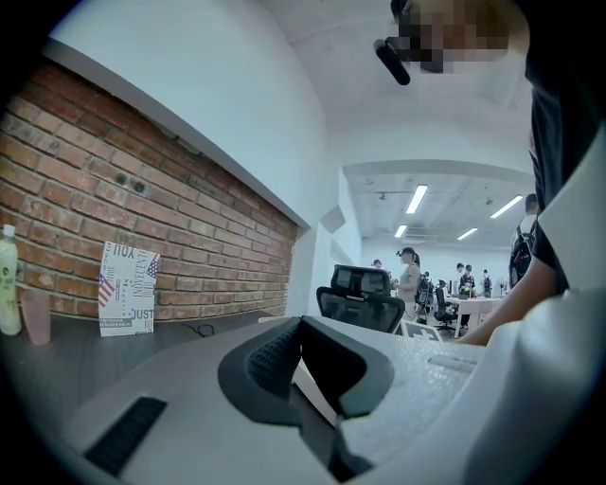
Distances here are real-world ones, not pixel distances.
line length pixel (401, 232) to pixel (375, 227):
85.1 centimeters
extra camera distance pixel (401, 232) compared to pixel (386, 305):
341.8 centimeters
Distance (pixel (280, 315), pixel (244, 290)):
47.3 centimeters
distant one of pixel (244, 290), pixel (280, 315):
Pixel (280, 315)
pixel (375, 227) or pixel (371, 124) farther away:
Pixel (375, 227)
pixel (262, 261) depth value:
89.2 centimeters
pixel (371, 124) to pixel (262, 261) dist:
203.6 centimeters
